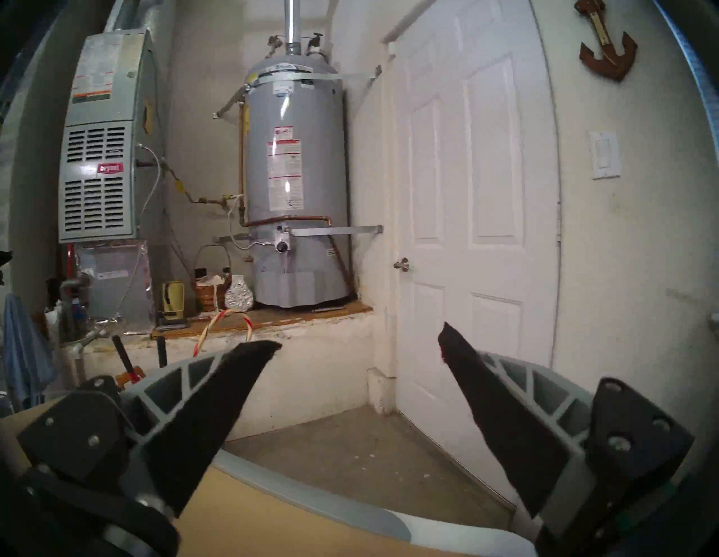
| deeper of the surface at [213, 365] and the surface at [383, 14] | The surface at [383, 14]. |
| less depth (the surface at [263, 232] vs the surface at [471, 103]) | The surface at [471, 103]. |
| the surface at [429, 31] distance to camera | 40.7 inches. |
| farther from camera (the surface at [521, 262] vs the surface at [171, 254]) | The surface at [171, 254]. |
